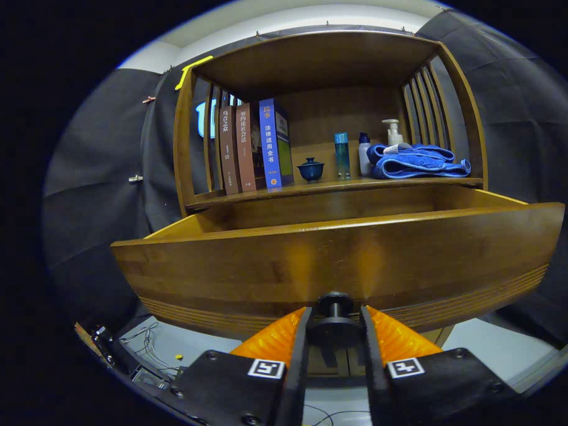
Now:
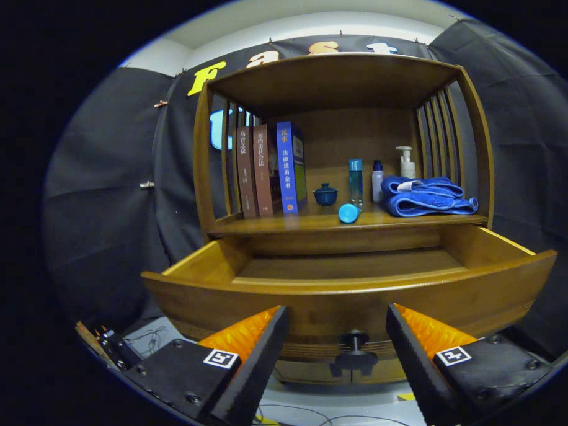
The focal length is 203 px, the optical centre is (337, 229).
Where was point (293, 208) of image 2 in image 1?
[277, 183]
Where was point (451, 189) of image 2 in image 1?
[441, 153]
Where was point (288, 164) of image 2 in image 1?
[271, 138]
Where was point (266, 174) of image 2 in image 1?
[249, 150]
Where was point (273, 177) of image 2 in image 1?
[256, 153]
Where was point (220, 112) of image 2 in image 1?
[205, 99]
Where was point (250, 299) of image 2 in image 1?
[209, 247]
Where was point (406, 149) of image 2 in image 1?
[393, 122]
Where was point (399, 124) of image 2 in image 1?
[384, 101]
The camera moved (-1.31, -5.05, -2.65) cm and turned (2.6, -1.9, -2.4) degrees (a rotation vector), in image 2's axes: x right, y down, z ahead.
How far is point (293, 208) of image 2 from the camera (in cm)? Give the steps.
In image 1: (277, 183)
Lens distortion: too large to triangulate
Depth by eye ≈ 48.8 cm
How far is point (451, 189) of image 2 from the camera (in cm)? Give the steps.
In image 1: (441, 153)
Lens distortion: too large to triangulate
Depth by eye ≈ 35.0 cm
